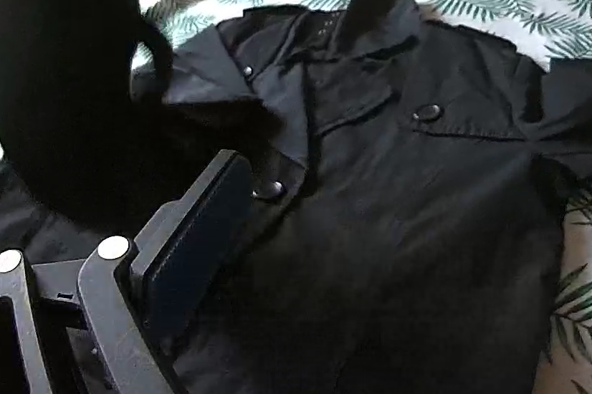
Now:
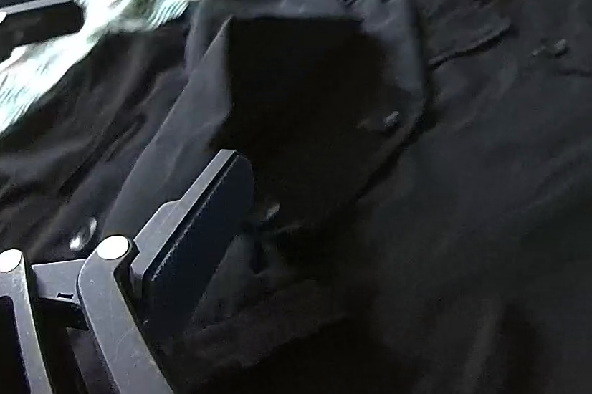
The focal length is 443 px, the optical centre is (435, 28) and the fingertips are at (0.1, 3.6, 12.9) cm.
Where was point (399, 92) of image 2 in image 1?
[288, 162]
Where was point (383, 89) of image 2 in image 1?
[275, 159]
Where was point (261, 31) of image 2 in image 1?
[174, 107]
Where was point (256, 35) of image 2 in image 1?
[170, 111]
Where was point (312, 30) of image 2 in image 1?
[216, 107]
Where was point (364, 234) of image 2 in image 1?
[247, 288]
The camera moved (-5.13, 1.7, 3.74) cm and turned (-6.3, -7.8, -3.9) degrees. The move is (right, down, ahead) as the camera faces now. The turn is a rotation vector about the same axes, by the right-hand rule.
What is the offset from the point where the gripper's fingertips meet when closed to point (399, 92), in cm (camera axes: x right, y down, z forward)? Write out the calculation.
Match in image 1: (288, 162)
Lens distortion: too large to triangulate
Depth by eye ≈ 31.5 cm
Right of the camera = (x - centre x) × depth / focal length = (399 - 435) × 31.5 / 443 = -2.6 cm
Down from the camera = (y - centre y) × depth / focal length = (92 - 28) × 31.5 / 443 = 4.6 cm
Offset = (right, down, depth) - fingertips = (-2.6, 4.6, 31.5) - (0.1, 3.6, 12.9) = (-2.7, 1.0, 18.6) cm
Between the fingers? no
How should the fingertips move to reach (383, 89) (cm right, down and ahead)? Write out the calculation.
Match in image 1: (275, 159)
Lens distortion: too large to triangulate
Depth by eye ≈ 31.9 cm
Right of the camera = (x - centre x) × depth / focal length = (383 - 435) × 31.9 / 443 = -3.7 cm
Down from the camera = (y - centre y) × depth / focal length = (89 - 28) × 31.9 / 443 = 4.4 cm
Offset = (right, down, depth) - fingertips = (-3.7, 4.4, 31.9) - (0.1, 3.6, 12.9) = (-3.8, 0.8, 19.0) cm
Between the fingers? no
